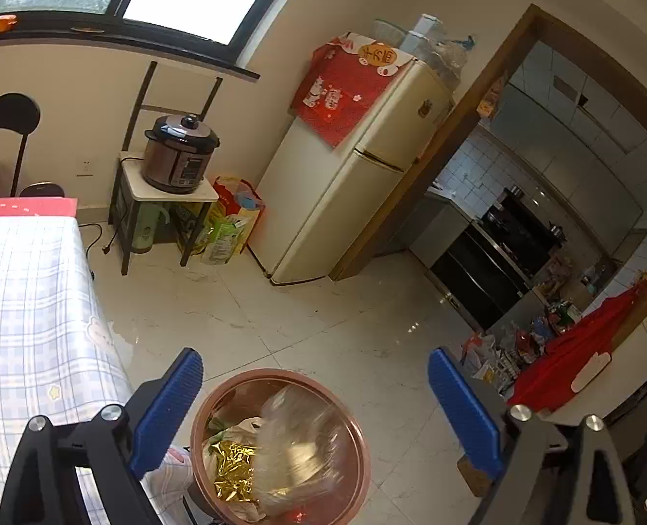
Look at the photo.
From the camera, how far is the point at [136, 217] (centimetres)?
Approx. 99 cm.

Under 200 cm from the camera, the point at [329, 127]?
Yes.

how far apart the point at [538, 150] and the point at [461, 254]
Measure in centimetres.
Approx. 148 cm.

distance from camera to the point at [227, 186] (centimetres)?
Approx. 162 cm.

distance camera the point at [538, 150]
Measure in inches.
Approx. 94 in.

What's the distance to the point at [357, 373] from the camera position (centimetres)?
Approx. 150 cm.

